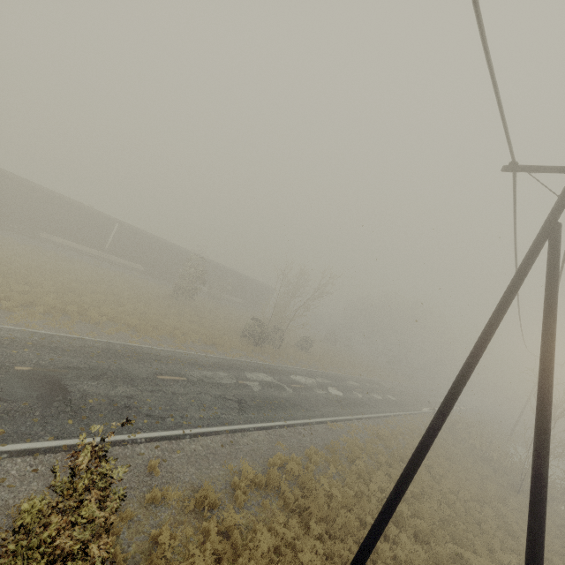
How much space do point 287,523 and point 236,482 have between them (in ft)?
6.67

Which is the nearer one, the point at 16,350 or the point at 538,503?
the point at 538,503

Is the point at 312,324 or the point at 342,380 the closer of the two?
the point at 342,380

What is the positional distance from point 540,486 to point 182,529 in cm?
798

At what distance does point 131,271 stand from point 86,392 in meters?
26.8

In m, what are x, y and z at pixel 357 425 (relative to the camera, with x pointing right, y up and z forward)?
(5.15, -9.83, 19.48)

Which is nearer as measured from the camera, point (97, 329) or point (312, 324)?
point (97, 329)

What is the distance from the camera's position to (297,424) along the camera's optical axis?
15.3 metres

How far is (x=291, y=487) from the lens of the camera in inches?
412

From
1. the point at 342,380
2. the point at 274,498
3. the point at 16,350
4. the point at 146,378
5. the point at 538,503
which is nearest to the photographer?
the point at 538,503

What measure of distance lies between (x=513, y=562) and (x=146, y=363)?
60.1 feet

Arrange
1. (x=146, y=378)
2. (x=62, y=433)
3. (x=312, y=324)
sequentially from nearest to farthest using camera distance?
1. (x=62, y=433)
2. (x=146, y=378)
3. (x=312, y=324)

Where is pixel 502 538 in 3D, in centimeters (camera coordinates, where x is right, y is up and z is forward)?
(1068, -1240, 1370)

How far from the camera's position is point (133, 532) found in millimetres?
6547

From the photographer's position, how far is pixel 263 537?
24.5ft

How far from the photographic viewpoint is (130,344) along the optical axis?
608 inches

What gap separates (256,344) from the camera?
89.1 feet

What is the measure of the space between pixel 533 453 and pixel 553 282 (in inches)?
140

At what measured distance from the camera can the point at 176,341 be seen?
19.4 meters
